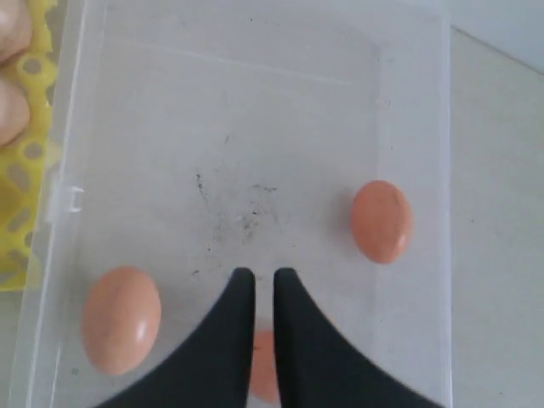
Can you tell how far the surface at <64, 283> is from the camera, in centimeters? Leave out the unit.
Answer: 26.8
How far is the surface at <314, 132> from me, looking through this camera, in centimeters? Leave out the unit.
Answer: 33.5
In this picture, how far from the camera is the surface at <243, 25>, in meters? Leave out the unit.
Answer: 0.336
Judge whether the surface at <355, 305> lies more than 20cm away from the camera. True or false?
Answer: True
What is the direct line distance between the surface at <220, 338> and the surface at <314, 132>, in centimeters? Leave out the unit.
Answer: 26.8
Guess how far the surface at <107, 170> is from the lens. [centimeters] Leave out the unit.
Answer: 28.8
